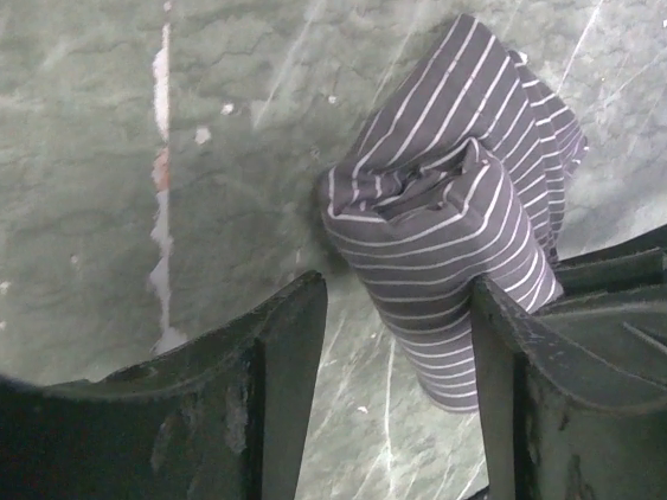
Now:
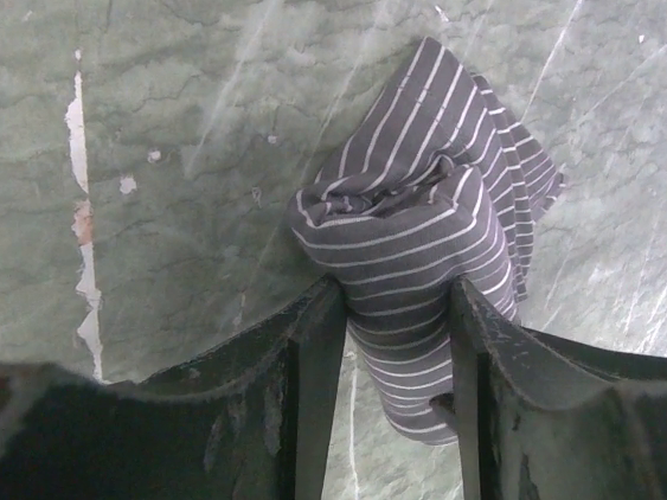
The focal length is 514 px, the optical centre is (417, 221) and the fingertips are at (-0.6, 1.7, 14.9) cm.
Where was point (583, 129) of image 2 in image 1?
[610, 109]
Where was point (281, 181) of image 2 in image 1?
[338, 141]
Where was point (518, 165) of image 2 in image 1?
[552, 136]
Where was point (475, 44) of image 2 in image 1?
[516, 19]
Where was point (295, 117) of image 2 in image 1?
[353, 79]
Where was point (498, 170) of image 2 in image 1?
[527, 143]
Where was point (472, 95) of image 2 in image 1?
[503, 67]
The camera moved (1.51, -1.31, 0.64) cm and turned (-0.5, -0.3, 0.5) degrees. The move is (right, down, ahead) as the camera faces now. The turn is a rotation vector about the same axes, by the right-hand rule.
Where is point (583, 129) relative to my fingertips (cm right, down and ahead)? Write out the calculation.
Match in image 1: (610, 109)
Lens distortion: small
Corrected for the turn = (610, 109) rotated by (0.5, 0.3, -0.5) degrees = (612, 102)
Parallax in x = 612 - 583 = 29 px
Pixels from centre = 612 - 417 = 195 px
Depth = (focal length * move right - pixels from centre * move ahead) / parallax = (514 * 1.51 - 195 * 0.64) / 29 = (776.14 - 124.8) / 29 = 651.34 / 29 = 22.5 cm
Right of the camera = (x - centre x) * depth / focal length = (583 - 417) * 22.5 / 514 = 7.3 cm
Down from the camera = (y - centre y) * depth / focal length = (129 - 221) * 22.5 / 514 = -4.0 cm
Offset = (right, down, depth) - fingertips = (7.3, -4.0, 22.5) - (-0.6, 1.7, 14.9) = (7.9, -5.7, 7.6) cm
Would closing now pinch that exact spot? no
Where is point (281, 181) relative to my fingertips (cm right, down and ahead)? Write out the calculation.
Match in image 1: (338, 141)
Lens distortion: small
Corrected for the turn = (338, 141) rotated by (0.5, 0.3, -0.5) degrees = (340, 137)
Parallax in x = 340 - 281 = 59 px
Pixels from centre = 340 - 417 = -77 px
Depth = (focal length * move right - pixels from centre * move ahead) / parallax = (514 * 1.51 - (-77) * 0.64) / 59 = (776.14 - (-49.28)) / 59 = 825.42 / 59 = 14.0 cm
Right of the camera = (x - centre x) * depth / focal length = (281 - 417) * 14.0 / 514 = -3.7 cm
Down from the camera = (y - centre y) * depth / focal length = (181 - 221) * 14.0 / 514 = -1.1 cm
Offset = (right, down, depth) - fingertips = (-3.7, -1.1, 14.0) - (-0.6, 1.7, 14.9) = (-3.1, -2.8, -0.9) cm
Would closing now pinch that exact spot? no
